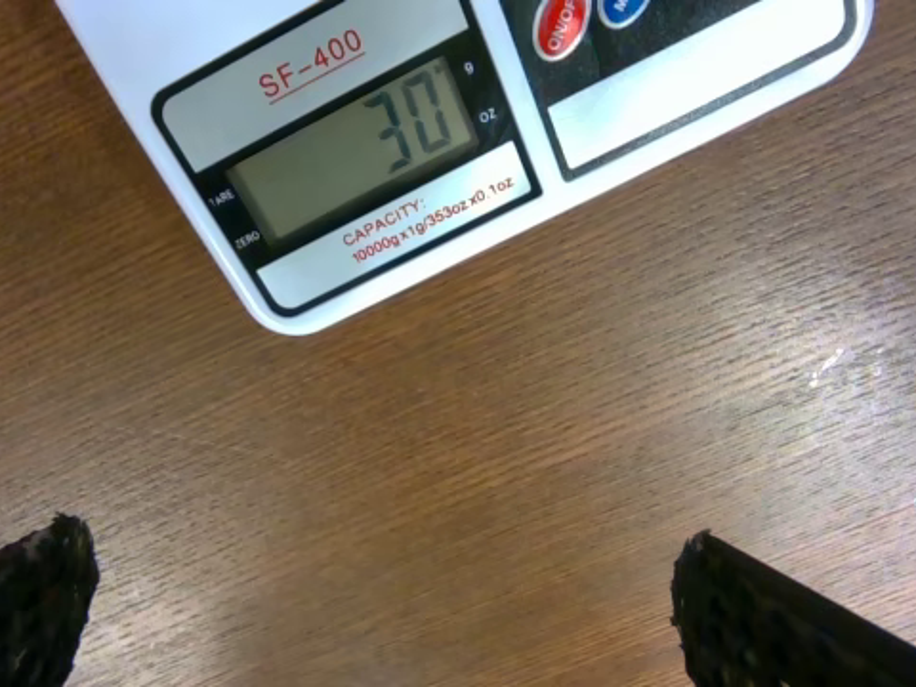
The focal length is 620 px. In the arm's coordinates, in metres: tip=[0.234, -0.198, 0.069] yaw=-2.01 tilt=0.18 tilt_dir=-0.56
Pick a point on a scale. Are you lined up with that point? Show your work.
Scale: pixel (371, 132)
Going straight down, the gripper lands at: (386, 385)
Offset right in the image ≈ -0.004 m
Offset up in the image ≈ 0.065 m
Image right, in the arm's axes = (cos(yaw), sin(yaw)) = (cos(-2.01), sin(-2.01)) = (-0.425, -0.905)
Image up, in the arm's axes = (-sin(yaw), cos(yaw)) = (0.905, -0.425)
Move = offset right × image right + offset up × image up = -0.004 × (-0.425, -0.905) + 0.065 × (0.905, -0.425) = (0.061, -0.024) m
Goal = tip + move = (0.234, -0.198) + (0.061, -0.024) = (0.295, -0.222) m
Length of the move = √(0.061² + (-0.024)²) = 0.066 m
Lined up (within 0.02 m)? 0.066 ≥ 0.02, so no
